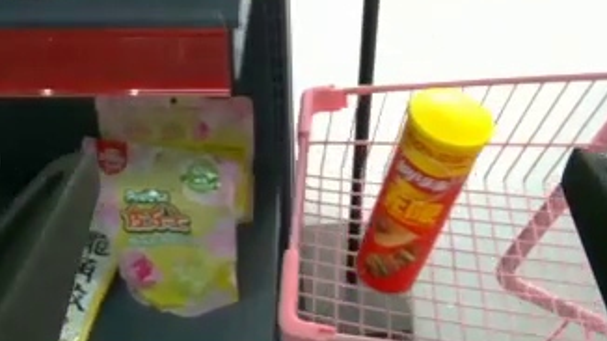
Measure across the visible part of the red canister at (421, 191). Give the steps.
Real span ≈ 6.2 cm
Edges: (384, 179), (455, 202)
Span in pixels = √((455 − 384)² + (202 − 179)²) = 75 px
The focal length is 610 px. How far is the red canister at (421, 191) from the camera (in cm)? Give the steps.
Depth = focal length × real span / span in pixels = 610 × 6.2 / 75 = 50.4 cm
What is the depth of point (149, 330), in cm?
69.2
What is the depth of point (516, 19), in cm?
209.6
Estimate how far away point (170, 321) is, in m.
0.699
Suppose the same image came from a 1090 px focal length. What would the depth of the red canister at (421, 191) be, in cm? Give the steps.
Depth = focal length × real span / span in pixels = 1090 × 6.2 / 75 = 90.1 cm
